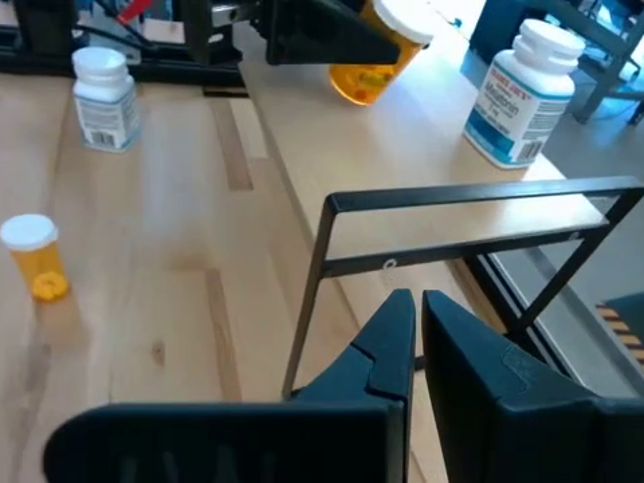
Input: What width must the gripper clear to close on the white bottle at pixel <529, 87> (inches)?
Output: 2.1 in
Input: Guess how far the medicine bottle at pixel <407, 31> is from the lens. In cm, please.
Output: 24.4 cm
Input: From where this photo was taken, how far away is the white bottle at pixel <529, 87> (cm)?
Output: 25.7 cm
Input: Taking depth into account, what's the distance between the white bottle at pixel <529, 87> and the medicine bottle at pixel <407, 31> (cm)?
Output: 7.9 cm
